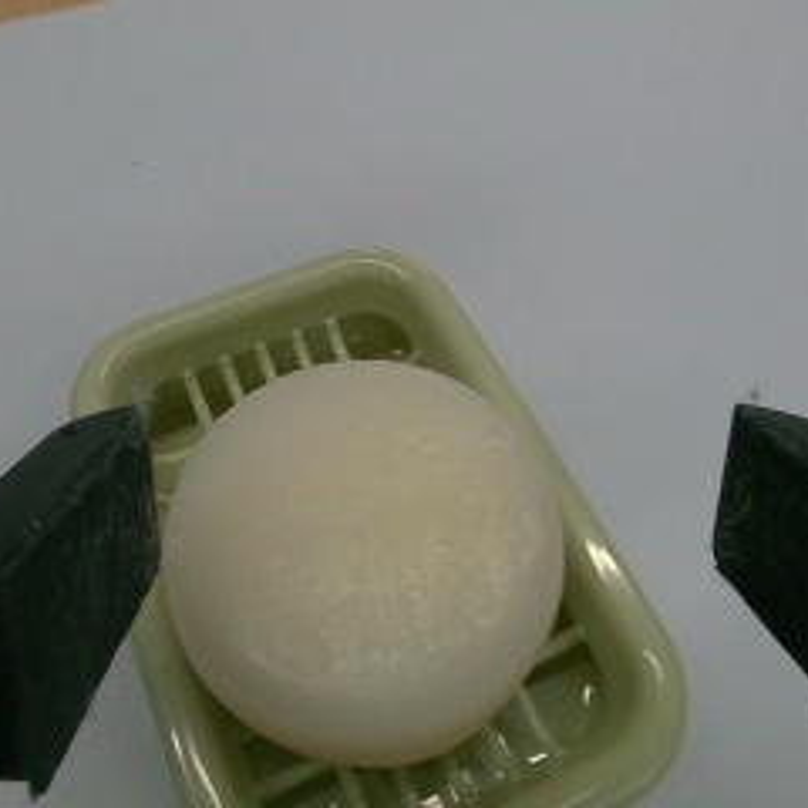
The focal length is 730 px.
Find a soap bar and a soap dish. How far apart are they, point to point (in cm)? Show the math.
Soap bar: pixel (361, 530), depth ~ 11.5 cm
Soap dish: pixel (577, 749), depth ~ 12.3 cm
Offset in the image plane ~ 5.3 cm
Depth offset = 12.3 - 11.5 = 0.8 cm
Total distance = sqrt(offset in the image plane**2 + depth offset**2) = sqrt(5.3**2 + 0.8**2) = 5.4 cm
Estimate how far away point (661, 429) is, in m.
0.18
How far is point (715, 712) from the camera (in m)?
0.15
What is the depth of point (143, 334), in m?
0.16
